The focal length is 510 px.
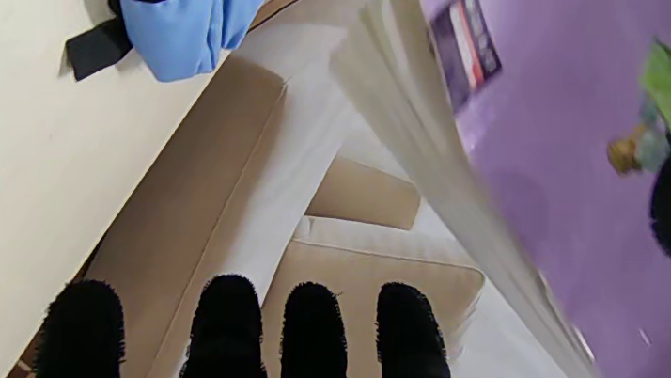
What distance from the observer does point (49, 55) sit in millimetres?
278

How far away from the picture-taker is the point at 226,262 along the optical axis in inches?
21.51

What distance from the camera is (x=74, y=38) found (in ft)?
0.96

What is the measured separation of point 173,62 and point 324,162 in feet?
0.95

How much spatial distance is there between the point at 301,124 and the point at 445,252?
0.760 ft

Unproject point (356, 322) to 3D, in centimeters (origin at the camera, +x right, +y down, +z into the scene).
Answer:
(2.3, 14.2, 55.1)

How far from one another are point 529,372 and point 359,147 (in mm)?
316

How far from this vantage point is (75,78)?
305 mm

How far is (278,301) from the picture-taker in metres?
0.55

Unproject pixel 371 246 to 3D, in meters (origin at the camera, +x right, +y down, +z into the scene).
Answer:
(0.041, 0.065, 0.579)

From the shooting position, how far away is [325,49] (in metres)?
0.70

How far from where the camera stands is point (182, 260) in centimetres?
54.7

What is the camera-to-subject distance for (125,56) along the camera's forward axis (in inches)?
13.53

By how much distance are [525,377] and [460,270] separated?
0.13 metres

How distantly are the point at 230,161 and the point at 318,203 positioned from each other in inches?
4.40

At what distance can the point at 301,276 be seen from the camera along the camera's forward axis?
22.06 inches

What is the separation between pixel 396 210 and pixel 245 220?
0.565ft

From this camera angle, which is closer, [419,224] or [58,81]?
[58,81]

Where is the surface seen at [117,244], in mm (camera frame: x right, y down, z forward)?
(-225, 57, 540)
